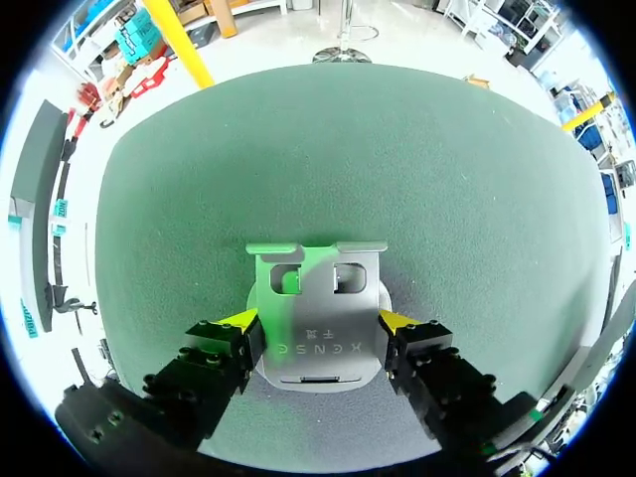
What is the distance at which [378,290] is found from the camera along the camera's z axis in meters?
0.093

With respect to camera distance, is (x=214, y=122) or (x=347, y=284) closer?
(x=347, y=284)

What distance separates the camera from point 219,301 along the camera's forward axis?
0.110m

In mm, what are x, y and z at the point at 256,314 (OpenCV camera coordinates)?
(-31, 40, 95)

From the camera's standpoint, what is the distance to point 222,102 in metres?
0.124

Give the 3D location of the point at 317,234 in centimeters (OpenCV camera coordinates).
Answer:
(-0.1, 0.0, 11.4)

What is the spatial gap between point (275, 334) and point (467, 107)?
0.727 ft

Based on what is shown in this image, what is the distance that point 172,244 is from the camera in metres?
0.113

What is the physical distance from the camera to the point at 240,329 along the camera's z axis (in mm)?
75

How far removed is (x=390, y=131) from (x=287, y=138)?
6.6 cm

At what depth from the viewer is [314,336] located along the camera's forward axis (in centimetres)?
9.0

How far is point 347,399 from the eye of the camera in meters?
0.103

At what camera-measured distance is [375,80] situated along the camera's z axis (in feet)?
0.413

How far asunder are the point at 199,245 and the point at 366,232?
100mm

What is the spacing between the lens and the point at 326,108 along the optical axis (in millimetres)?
122

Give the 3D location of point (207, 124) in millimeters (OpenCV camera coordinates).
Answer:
(-82, -79, 122)

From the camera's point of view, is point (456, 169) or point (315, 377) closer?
point (315, 377)

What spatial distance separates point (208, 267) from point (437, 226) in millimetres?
141

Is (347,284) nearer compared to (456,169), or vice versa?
(347,284)

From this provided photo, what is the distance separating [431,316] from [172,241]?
0.171 meters

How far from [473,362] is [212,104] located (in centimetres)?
28.1
